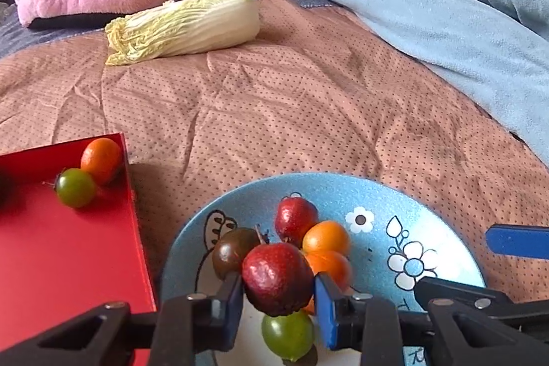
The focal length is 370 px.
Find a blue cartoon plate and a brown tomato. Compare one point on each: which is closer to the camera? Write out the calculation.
Blue cartoon plate: at (430, 228), depth: about 25.4 cm
Brown tomato: at (233, 250), depth: about 22.3 cm
Compare the depths: 22.3 < 25.4
Closer to the camera: brown tomato
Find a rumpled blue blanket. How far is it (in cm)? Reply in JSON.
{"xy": [494, 3], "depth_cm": 44.6}
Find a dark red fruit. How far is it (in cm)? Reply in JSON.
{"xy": [277, 285], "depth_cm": 13.7}
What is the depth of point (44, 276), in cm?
21.7
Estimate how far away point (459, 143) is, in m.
0.378
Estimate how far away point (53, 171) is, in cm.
28.5
